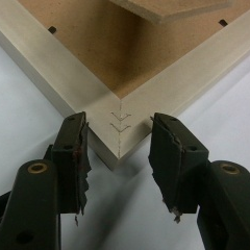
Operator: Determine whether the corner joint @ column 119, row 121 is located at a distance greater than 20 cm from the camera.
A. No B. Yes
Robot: A.
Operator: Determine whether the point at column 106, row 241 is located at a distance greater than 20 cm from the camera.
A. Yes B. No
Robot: B.
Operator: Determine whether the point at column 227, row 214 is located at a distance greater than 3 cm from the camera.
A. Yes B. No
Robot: A.
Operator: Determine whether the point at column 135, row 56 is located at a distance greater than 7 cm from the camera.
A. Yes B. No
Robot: A.
